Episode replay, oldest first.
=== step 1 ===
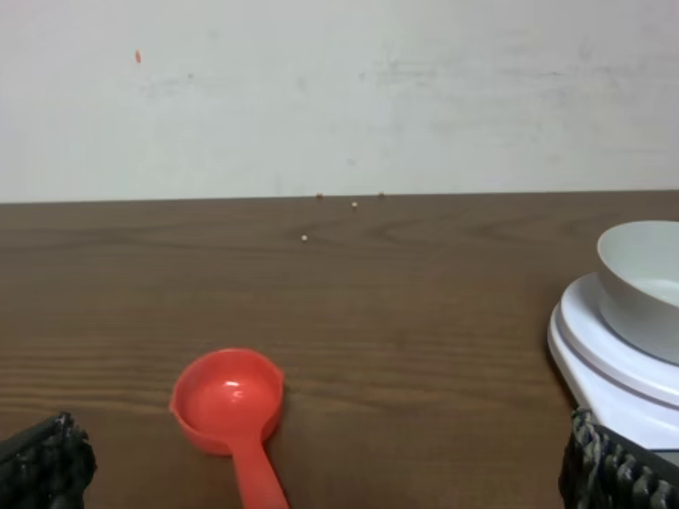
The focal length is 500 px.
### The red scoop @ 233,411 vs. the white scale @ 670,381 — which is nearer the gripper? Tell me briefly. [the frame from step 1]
The answer is the red scoop.

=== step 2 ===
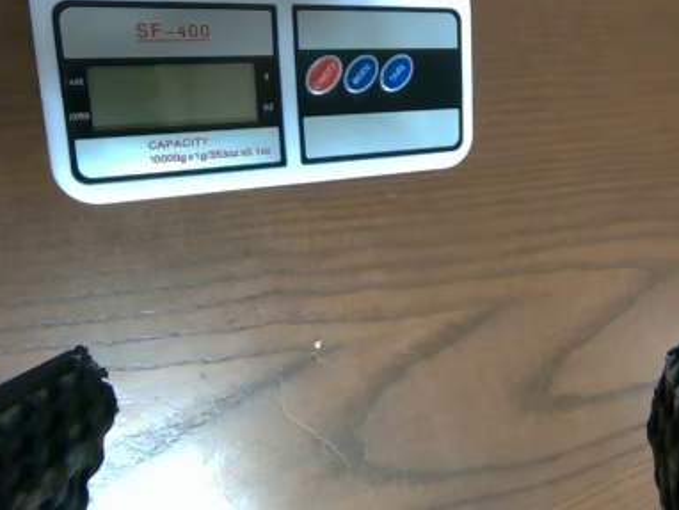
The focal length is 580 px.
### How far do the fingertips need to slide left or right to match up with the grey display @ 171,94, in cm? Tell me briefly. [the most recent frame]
My estimate is 6.9 centimeters to the left.

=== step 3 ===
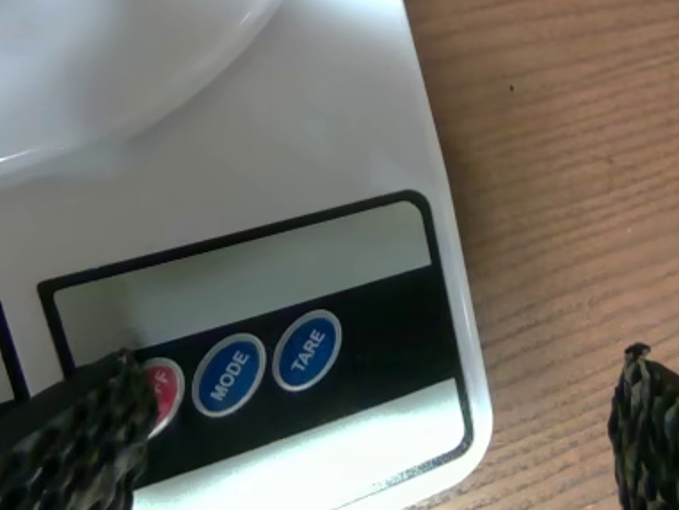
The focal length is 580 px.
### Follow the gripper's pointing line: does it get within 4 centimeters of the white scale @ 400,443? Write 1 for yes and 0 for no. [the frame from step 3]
1

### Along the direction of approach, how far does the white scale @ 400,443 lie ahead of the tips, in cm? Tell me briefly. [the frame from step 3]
Roughly 0.8 centimeters.

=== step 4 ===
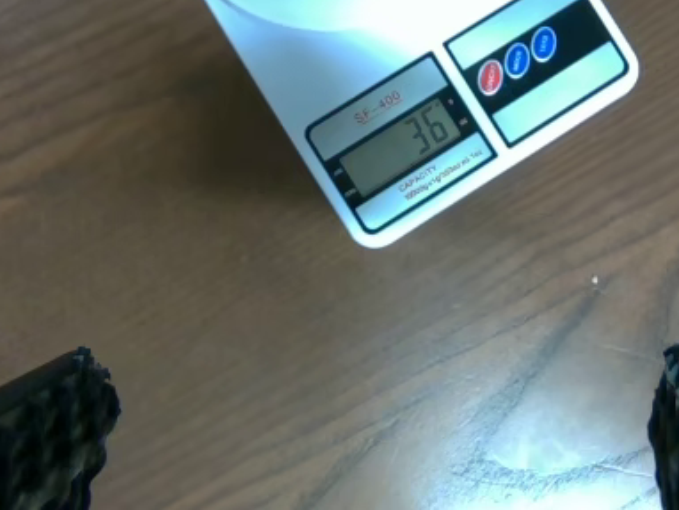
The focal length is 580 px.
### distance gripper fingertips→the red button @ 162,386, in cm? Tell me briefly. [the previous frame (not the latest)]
I'd put it at 3.7 centimeters.

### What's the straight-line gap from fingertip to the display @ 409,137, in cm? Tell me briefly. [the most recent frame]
The display @ 409,137 is 17.0 centimeters away.

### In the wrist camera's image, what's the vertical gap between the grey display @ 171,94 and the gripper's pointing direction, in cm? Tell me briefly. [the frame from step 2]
Estimate: 1.8 centimeters up.

